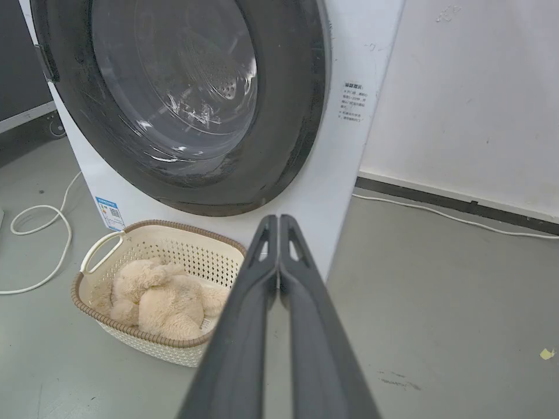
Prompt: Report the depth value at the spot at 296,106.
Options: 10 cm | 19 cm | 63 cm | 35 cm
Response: 35 cm

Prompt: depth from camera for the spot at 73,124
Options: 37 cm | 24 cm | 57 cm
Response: 57 cm

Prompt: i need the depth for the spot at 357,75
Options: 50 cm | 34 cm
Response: 34 cm

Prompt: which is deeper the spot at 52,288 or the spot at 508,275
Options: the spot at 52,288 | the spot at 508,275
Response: the spot at 508,275

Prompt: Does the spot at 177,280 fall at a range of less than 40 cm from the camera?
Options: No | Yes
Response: No

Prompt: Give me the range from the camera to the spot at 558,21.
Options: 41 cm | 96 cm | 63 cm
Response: 63 cm

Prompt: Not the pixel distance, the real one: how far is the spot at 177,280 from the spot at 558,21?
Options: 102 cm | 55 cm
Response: 102 cm

